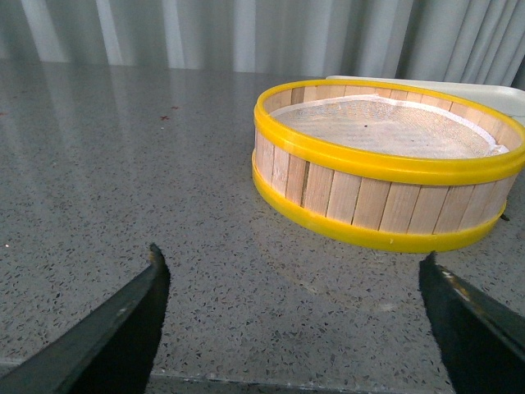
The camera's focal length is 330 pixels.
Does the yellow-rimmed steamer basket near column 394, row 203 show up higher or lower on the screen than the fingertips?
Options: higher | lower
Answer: higher
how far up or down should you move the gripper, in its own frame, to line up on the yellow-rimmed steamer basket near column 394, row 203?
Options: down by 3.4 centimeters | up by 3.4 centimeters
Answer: down by 3.4 centimeters
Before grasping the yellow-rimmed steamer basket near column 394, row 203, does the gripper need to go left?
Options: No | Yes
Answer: No
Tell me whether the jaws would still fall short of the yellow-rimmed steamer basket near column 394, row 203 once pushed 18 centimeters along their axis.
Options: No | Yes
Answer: No
